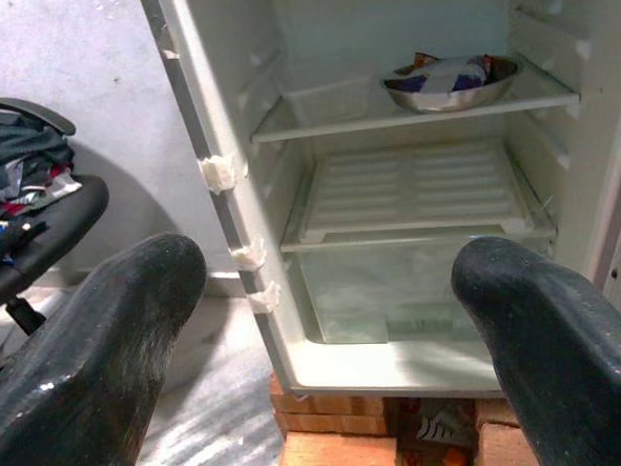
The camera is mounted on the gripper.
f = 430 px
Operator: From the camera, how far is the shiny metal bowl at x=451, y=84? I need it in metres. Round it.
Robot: Roughly 0.46 m from the viewpoint.
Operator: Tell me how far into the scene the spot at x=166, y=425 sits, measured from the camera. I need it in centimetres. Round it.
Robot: I'd say 90 cm.
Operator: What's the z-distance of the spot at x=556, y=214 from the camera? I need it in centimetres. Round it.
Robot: Looks like 53 cm.
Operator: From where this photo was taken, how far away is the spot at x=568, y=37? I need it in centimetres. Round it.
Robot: It's 46 cm away.
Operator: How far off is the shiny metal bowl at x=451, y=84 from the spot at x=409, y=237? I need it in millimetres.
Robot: That's roughly 200 mm.
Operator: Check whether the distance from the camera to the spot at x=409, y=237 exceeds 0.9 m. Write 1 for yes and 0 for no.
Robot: 0
